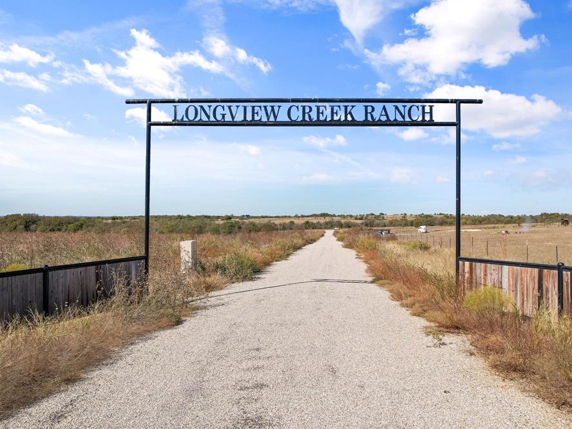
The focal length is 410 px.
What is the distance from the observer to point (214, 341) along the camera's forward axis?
287 inches

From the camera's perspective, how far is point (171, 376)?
5553mm

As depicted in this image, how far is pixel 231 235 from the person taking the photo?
37.4 meters

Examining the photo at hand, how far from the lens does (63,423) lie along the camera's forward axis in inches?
168

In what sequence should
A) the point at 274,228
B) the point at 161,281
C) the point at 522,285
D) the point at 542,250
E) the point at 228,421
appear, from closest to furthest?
the point at 228,421, the point at 522,285, the point at 161,281, the point at 542,250, the point at 274,228

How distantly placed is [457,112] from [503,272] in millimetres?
5005

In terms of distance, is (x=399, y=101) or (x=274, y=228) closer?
(x=399, y=101)

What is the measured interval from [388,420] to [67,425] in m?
3.21

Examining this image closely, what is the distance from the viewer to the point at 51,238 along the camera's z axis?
18018 millimetres

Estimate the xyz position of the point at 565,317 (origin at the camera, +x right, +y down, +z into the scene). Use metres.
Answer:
(4.35, 1.60, 6.30)

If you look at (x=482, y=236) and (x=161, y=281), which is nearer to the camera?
(x=161, y=281)

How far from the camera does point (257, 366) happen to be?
19.3 ft

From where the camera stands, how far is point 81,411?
454 cm

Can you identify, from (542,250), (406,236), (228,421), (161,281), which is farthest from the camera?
(406,236)

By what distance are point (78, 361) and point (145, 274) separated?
20.6 feet

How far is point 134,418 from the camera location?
14.2ft

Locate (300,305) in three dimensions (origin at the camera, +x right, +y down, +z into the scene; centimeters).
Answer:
(39, 239, 1093)

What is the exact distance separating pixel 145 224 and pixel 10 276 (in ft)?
15.9

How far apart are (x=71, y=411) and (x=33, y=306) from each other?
454 centimetres

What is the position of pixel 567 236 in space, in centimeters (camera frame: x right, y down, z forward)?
(3490, 269, 5027)

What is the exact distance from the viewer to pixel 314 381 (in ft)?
17.2

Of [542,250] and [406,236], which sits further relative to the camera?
[406,236]

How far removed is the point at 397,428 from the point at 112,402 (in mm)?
3145
